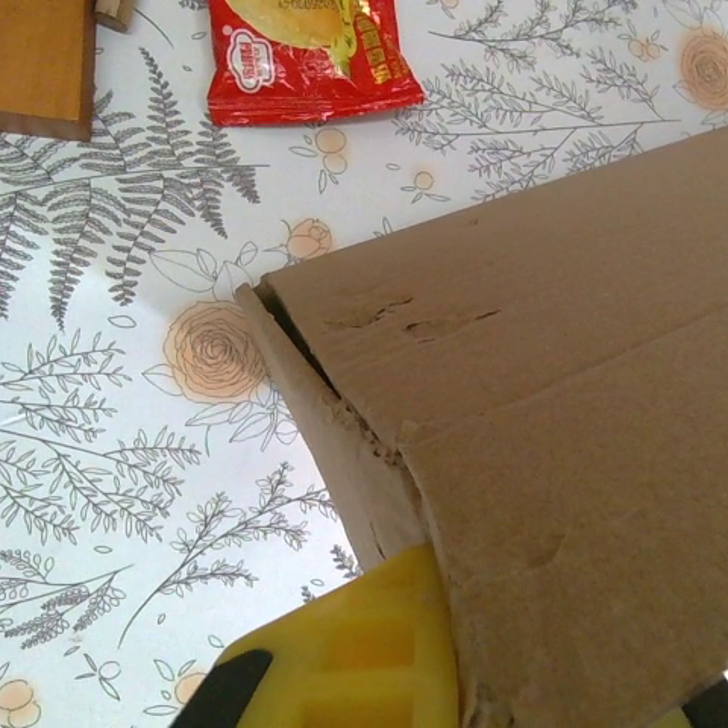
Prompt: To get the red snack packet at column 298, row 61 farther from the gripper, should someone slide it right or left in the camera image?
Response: left

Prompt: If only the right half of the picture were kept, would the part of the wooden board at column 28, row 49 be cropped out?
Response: yes

